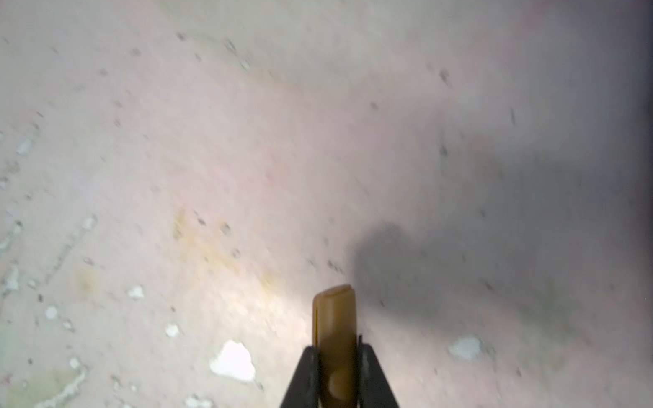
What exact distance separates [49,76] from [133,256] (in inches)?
3.27

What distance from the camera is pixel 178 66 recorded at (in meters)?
0.12

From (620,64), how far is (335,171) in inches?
4.14

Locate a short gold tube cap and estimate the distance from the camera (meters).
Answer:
(334, 321), 0.090 meters

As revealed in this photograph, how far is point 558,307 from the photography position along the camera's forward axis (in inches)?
4.17

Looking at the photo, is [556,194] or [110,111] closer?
[556,194]

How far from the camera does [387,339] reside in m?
0.12

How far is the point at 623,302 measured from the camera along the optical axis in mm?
102

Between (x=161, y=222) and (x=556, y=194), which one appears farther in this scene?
(x=161, y=222)

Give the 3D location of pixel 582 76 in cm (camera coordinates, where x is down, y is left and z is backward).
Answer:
(-4.2, -9.0, -9.6)

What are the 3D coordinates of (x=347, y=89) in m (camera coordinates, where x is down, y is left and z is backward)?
(-0.042, -0.009, -0.109)

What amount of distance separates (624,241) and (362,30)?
0.396 ft

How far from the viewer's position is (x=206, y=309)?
0.424ft

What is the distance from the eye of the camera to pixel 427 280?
0.11 meters

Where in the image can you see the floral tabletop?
(230, 143)

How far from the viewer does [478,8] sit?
0.10 m

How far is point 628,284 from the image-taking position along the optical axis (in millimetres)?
101

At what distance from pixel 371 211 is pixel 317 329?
4.6 cm

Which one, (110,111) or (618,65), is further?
(110,111)
